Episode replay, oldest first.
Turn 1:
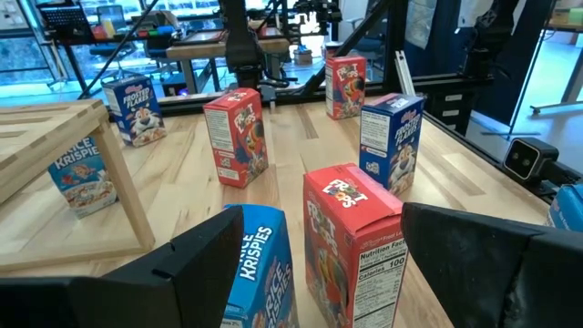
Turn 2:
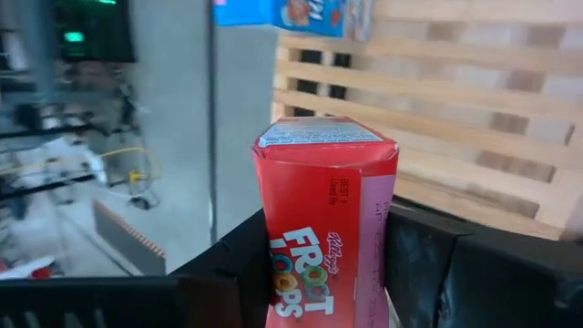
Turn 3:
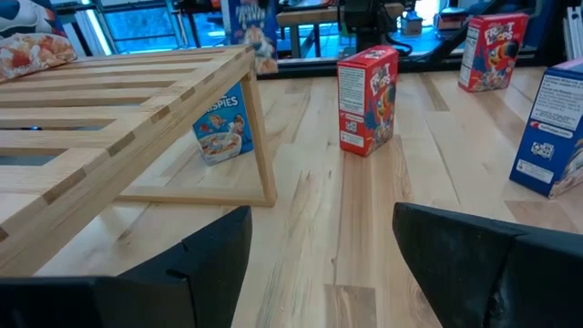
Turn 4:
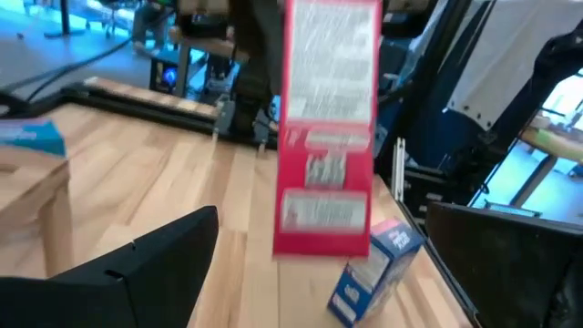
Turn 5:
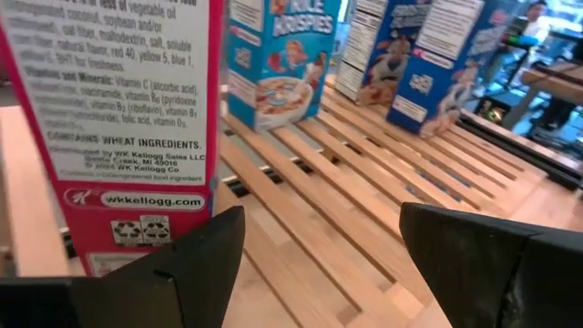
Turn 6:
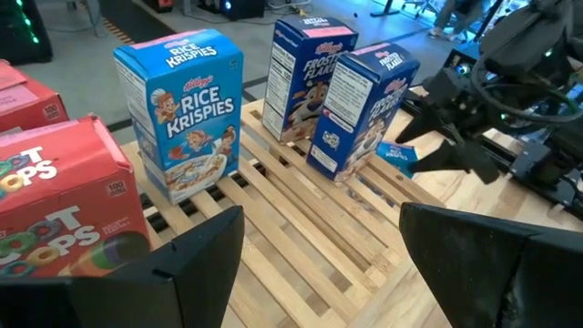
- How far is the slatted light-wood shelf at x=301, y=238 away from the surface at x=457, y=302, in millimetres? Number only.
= 193
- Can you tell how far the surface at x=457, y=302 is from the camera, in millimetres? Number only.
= 75
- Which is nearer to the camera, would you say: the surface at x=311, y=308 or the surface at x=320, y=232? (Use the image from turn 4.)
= surface at x=320, y=232
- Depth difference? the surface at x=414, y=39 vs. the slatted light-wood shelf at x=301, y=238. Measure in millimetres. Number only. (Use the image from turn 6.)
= 3063
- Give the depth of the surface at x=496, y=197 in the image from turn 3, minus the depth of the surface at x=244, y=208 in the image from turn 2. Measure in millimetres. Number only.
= -1770
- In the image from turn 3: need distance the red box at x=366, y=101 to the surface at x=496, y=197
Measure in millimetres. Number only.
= 177
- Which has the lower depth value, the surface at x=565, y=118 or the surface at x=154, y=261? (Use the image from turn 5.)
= surface at x=154, y=261
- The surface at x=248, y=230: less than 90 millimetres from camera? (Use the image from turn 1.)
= No
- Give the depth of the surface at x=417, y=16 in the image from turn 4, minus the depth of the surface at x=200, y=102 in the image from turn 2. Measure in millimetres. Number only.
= -1902
